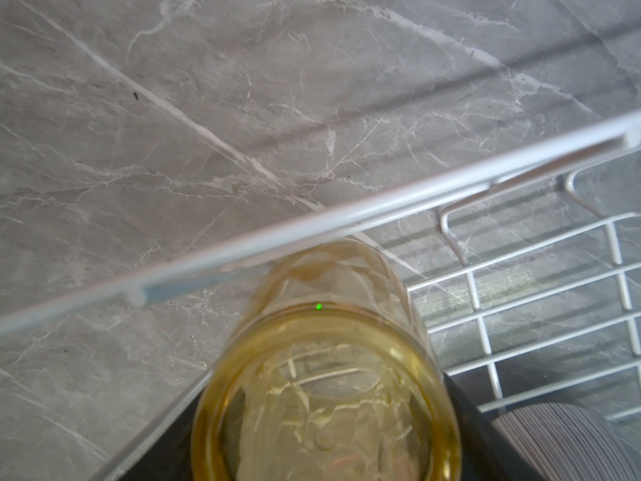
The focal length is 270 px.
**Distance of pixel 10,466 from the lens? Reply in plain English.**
19.3 centimetres or so.

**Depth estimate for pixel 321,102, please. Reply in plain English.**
About 16.6 centimetres from the camera.

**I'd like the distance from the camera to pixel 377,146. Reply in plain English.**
I'd estimate 16.7 centimetres.

